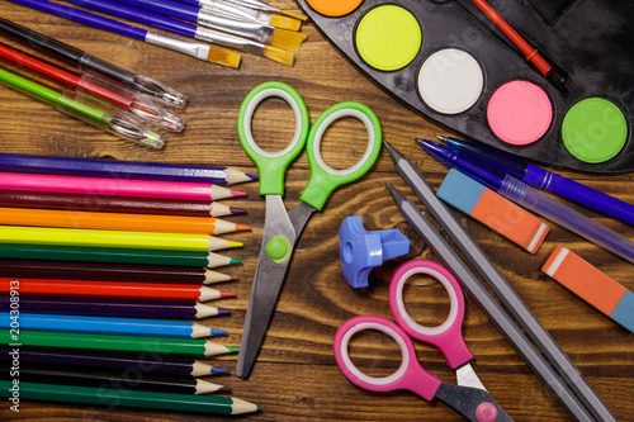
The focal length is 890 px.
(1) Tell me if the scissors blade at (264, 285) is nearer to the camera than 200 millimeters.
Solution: No
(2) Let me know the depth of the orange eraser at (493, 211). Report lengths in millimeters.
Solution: 392 millimeters
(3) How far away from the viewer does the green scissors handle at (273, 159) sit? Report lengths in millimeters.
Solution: 392 millimeters
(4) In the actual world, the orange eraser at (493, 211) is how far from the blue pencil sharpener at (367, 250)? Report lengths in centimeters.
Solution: 6.4 centimeters
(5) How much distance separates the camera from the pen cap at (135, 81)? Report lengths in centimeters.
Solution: 39.9 centimeters
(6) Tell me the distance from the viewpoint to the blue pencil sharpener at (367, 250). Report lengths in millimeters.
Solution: 368 millimeters
